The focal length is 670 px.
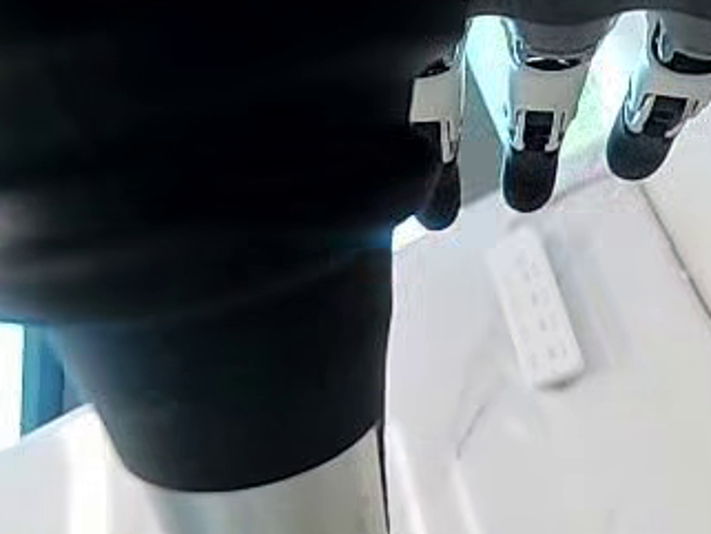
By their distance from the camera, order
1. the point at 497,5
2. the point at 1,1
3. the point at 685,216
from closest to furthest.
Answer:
the point at 1,1 < the point at 497,5 < the point at 685,216

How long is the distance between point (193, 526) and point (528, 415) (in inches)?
29.66

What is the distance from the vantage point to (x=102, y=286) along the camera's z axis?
5.5 centimetres

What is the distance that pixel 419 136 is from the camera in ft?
0.214

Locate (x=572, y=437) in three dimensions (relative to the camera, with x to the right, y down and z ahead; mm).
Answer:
(244, 191, 730)

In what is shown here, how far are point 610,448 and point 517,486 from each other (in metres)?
0.110

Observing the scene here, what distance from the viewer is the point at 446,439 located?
801mm

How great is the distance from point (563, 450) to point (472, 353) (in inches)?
6.86

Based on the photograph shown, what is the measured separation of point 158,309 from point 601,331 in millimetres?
789

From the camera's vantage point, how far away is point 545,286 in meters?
0.847

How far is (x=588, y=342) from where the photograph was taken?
0.781 m

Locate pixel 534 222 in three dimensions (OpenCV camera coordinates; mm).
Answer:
(237, -56, 905)

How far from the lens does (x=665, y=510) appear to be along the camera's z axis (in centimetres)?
64.6

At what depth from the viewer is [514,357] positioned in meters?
0.815

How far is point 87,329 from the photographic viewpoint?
0.058m

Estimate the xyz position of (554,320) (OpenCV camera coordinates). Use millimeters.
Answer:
(244, 66, 817)

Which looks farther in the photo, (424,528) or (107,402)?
(424,528)

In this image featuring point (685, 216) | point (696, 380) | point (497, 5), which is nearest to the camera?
point (497, 5)

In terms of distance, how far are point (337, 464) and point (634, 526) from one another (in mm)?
698

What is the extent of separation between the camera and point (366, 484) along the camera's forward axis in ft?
0.226

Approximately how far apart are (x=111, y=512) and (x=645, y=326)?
736 mm

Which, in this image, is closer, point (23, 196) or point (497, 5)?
point (23, 196)

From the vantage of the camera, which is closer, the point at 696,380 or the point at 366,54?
the point at 366,54
